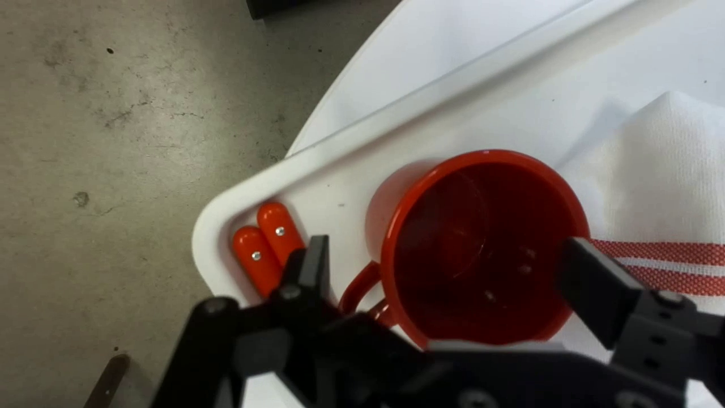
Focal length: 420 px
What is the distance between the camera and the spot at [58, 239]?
96.5 cm.
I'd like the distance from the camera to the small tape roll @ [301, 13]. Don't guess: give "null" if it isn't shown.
null
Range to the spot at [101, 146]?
92.9 cm.
